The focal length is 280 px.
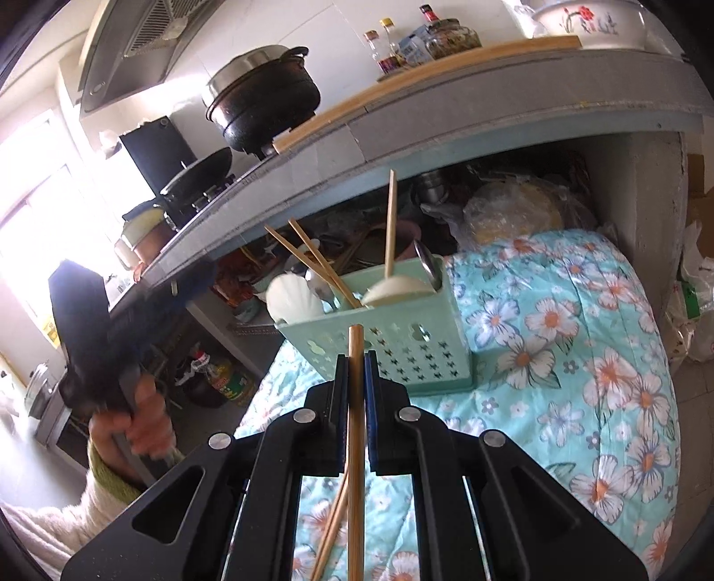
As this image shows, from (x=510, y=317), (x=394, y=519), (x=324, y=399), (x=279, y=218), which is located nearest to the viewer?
(x=324, y=399)

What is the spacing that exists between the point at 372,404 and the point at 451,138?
29.3 cm

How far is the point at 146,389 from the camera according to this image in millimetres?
181

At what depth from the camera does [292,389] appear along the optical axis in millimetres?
404

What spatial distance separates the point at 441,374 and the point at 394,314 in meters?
0.099

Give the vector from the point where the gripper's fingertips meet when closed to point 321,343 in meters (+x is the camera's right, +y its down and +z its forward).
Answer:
(-0.036, 0.015, 0.158)

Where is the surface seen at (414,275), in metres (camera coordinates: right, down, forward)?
(0.060, -0.020, 0.267)

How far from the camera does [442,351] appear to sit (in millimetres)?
249

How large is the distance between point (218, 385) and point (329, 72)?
53.14 inches

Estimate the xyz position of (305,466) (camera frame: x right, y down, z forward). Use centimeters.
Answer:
(-1.4, 5.0, 6.8)

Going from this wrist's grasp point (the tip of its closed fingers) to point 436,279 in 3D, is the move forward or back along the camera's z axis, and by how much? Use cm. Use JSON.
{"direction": "forward", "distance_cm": 8.4}

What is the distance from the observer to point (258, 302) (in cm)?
100.6

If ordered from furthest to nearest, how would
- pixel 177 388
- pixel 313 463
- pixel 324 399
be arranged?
pixel 177 388 > pixel 324 399 > pixel 313 463

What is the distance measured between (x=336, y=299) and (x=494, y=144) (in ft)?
0.931

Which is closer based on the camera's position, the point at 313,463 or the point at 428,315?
the point at 313,463

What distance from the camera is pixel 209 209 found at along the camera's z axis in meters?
0.485

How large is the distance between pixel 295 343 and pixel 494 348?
231 millimetres

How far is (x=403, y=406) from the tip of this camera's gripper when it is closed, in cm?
4.4

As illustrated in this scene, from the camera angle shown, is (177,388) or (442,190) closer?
(442,190)

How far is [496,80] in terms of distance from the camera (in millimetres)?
191

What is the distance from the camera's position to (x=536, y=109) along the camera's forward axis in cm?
19.3

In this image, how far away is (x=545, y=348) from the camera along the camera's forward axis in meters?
0.240

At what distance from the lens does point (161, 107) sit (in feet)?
2.994

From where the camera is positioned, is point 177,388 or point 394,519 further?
point 177,388

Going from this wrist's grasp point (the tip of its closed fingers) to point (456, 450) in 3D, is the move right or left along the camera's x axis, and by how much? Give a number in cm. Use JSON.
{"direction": "right", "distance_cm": 2.7}

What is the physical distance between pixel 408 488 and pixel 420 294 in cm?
19.1

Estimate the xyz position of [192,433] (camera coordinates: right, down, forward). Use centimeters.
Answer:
(-88.6, 75.7, 117.1)
